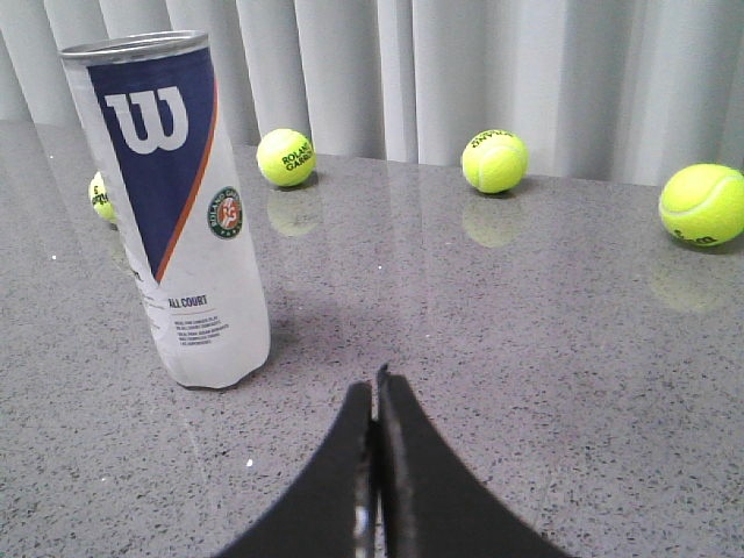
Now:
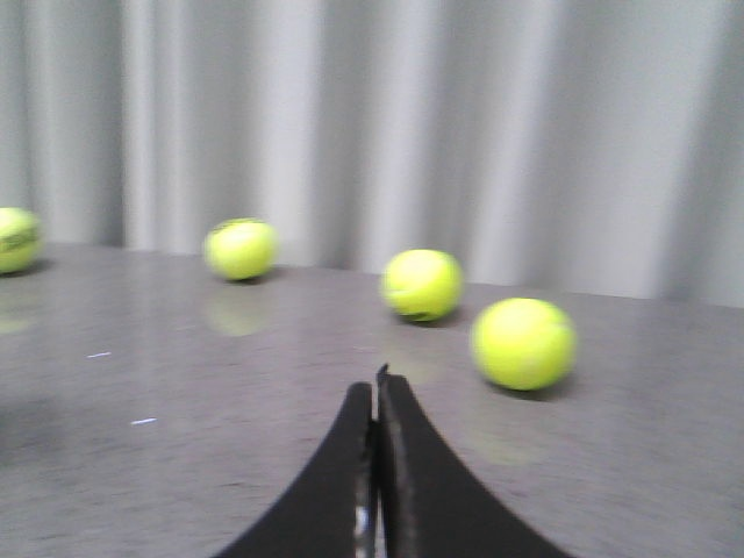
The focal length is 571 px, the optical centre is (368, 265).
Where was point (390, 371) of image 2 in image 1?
[666, 301]
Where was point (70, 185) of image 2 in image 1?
[335, 101]
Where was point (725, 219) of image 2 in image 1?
out of view
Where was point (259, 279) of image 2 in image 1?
[513, 192]
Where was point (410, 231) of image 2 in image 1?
[691, 135]
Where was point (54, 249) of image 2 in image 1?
[324, 162]
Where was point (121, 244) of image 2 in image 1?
[381, 156]
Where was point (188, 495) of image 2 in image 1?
[471, 407]
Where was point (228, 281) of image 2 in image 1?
[485, 195]
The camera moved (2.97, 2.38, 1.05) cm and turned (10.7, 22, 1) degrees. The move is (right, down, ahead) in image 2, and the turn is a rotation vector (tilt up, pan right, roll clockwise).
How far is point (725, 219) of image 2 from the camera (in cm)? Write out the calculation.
Match in image 1: out of view, so can't triangulate
Depth ~ 61.1 cm
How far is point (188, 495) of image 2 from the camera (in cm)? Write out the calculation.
Match in image 1: (471, 407)
Lens distortion: small
Without the rotation = (471, 407) rotated by (-10.7, -22, -1) degrees = (251, 529)
Parallax in x = 251 - 188 = 63 px
Pixels from centre = 251 - 368 = -117 px
Depth = (focal length * move right - pixels from centre * move ahead) / parallax = (571 * 2.97 - (-117) * 1.05) / 63 = (1695.87 - (-122.85)) / 63 = 1818.72 / 63 = 28.9 cm
